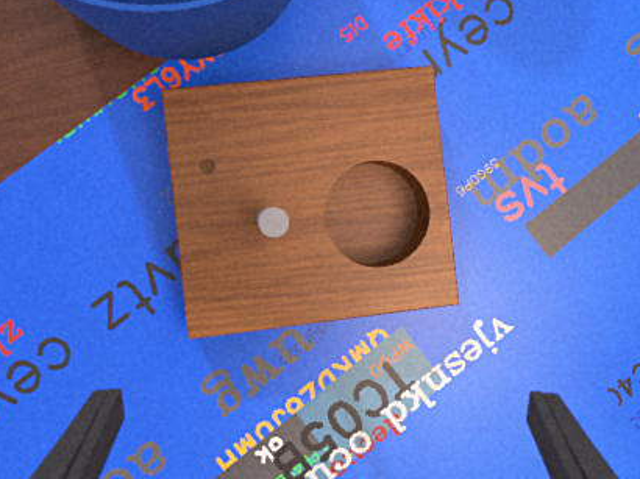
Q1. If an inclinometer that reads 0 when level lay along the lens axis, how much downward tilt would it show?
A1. 83°

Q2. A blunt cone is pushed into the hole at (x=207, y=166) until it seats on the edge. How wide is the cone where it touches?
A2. 0.4 centimeters

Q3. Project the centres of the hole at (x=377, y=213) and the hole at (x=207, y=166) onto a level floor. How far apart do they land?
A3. 5.2 centimeters

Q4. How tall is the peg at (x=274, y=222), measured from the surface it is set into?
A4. 4.6 centimeters

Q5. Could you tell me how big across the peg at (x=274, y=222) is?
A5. 0.7 centimeters

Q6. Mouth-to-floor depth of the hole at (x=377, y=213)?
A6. 1.4 centimeters

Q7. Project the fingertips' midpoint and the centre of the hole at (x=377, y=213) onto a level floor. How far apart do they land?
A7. 3.9 centimeters

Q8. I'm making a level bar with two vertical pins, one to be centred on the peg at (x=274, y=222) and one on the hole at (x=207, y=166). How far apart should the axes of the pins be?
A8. 2.3 centimeters

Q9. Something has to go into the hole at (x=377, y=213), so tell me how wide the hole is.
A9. 3.2 centimeters

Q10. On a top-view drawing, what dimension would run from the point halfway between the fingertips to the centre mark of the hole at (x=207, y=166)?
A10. 4.9 centimeters

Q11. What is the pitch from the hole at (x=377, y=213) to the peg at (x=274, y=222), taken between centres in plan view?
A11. 3.2 centimeters

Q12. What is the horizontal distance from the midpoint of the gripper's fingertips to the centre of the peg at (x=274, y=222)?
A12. 2.8 centimeters

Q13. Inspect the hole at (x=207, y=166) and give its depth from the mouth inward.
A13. 0.3 centimeters

